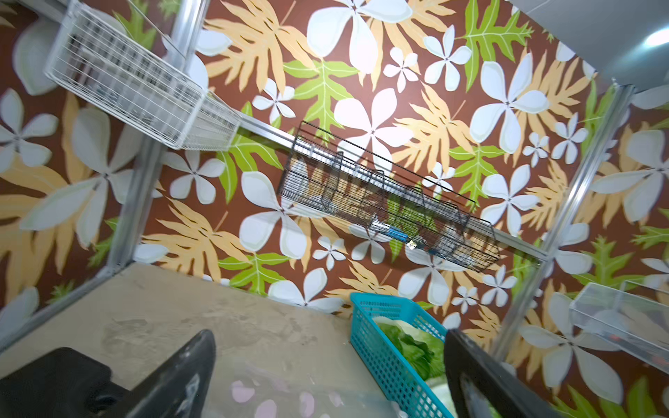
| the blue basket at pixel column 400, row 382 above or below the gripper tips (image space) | below |
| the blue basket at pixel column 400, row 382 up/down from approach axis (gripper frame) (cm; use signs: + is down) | +38.6 |
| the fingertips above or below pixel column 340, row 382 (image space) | above |
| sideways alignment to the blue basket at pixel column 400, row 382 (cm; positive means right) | +12.7 |
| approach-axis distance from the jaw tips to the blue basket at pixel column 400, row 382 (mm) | 191 |
